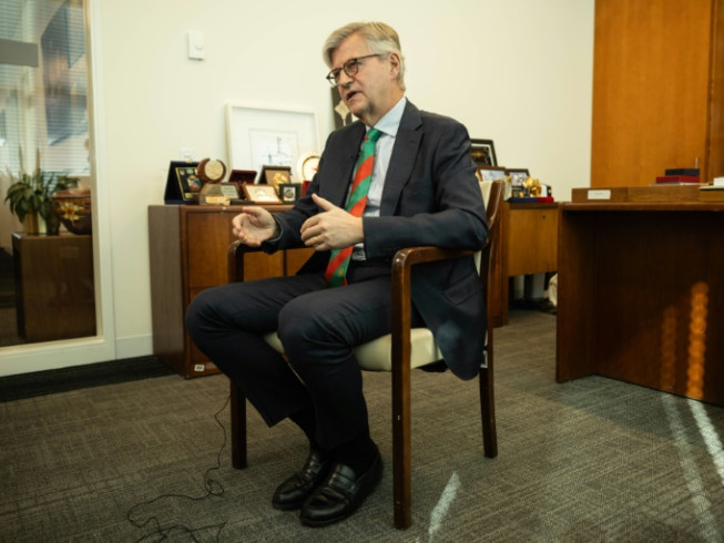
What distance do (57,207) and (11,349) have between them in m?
0.75

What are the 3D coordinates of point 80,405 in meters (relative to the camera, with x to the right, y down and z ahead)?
(-1.12, 0.53, 2.45)

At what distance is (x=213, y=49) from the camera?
3.22m

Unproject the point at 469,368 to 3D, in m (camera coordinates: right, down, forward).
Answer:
(0.28, 0.25, 1.59)

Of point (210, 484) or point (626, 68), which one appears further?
point (626, 68)

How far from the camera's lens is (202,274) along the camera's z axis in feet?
9.14

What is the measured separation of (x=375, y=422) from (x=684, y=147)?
141 inches

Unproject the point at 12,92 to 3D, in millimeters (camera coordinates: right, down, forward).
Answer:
(-1707, -875, 3022)

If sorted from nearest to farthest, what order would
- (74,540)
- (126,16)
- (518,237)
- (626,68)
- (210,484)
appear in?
(74,540) → (210,484) → (126,16) → (518,237) → (626,68)

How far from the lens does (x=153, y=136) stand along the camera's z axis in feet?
10.1

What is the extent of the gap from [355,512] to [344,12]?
3014 millimetres

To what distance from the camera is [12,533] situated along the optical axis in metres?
1.48

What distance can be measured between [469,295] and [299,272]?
543 mm

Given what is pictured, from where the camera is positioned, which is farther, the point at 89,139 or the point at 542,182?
the point at 542,182

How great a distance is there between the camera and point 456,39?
4216 millimetres

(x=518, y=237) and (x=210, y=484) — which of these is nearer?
(x=210, y=484)

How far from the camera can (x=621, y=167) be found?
4890 millimetres

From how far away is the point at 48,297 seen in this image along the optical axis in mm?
3175

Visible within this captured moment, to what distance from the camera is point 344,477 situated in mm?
1540

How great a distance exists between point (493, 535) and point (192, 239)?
6.08 feet

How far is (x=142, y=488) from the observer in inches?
67.5

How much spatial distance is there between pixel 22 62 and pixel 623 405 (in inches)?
123

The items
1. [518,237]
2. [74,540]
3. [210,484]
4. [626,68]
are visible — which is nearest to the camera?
[74,540]
